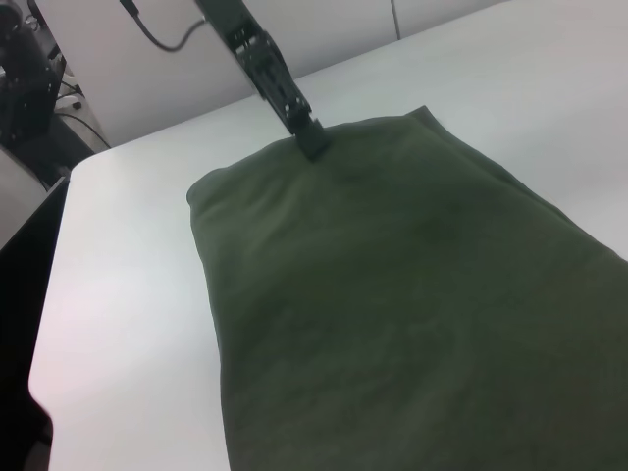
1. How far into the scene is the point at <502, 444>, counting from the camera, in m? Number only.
0.264
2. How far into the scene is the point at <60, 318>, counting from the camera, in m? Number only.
0.459
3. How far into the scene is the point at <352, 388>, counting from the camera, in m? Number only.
0.311
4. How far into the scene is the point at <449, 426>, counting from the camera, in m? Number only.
0.279
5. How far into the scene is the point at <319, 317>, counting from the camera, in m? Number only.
0.362
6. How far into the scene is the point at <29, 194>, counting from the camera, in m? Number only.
1.601
